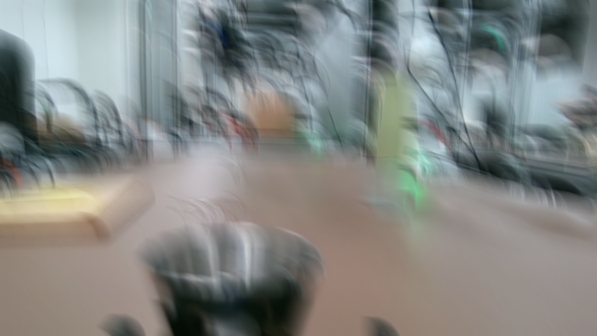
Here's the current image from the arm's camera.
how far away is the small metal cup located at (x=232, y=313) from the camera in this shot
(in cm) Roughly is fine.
13
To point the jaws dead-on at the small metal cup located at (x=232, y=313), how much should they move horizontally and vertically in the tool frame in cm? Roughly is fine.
1 left / 2 up
